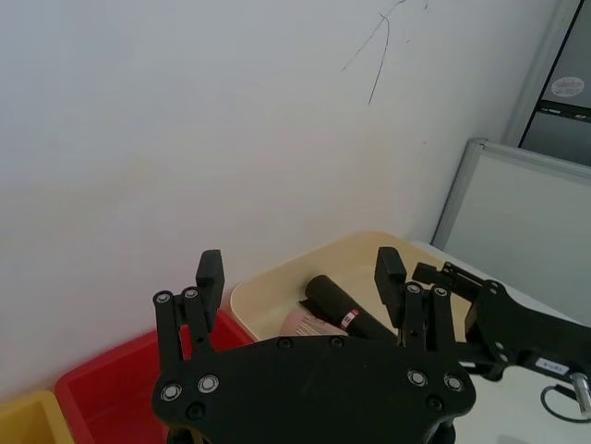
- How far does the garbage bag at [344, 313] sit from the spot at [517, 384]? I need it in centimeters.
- Approximately 25.5 centimeters.
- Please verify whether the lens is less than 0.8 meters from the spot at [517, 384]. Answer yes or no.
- Yes
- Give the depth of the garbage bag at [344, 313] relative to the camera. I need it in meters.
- 0.511 meters or so.
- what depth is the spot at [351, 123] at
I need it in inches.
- Somewhere near 20.0 inches.
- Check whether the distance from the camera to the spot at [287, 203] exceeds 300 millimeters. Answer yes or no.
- Yes
